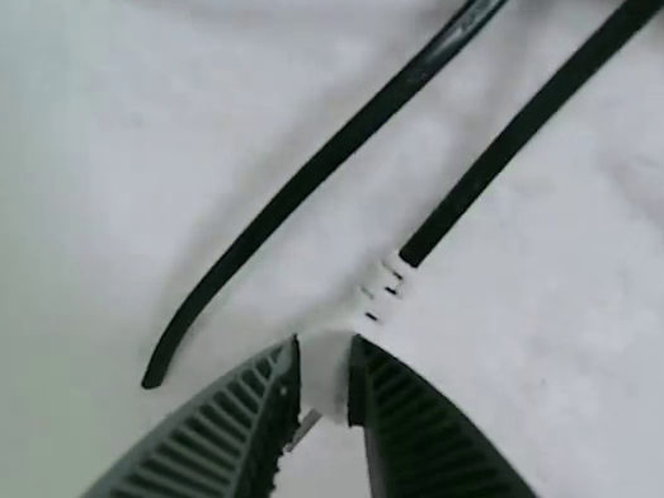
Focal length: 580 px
Along the viewing direction, how far away is the spot at x=653, y=38, in cm?
About 10.3 centimeters
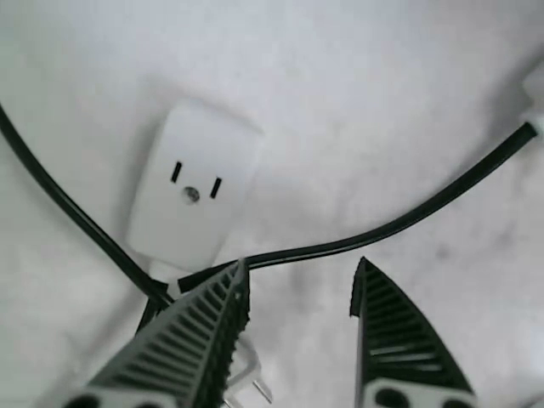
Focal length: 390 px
Along the viewing direction, how far away is the white outlet socket located at x=194, y=188, in cm?
About 11.1 centimeters
